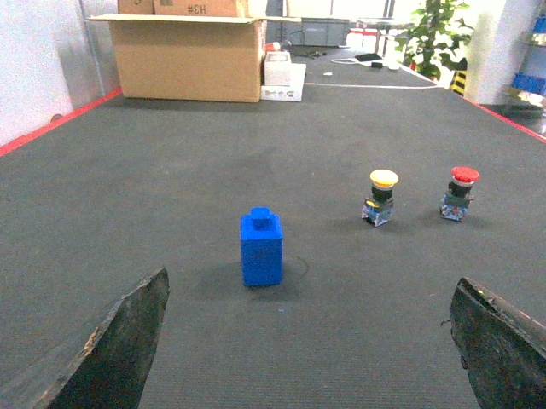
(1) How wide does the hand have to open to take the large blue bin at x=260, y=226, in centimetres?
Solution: 4.5 centimetres.
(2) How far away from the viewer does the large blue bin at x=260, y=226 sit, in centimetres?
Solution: 38.1 centimetres.
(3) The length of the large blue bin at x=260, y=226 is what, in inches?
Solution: 3.7 inches.
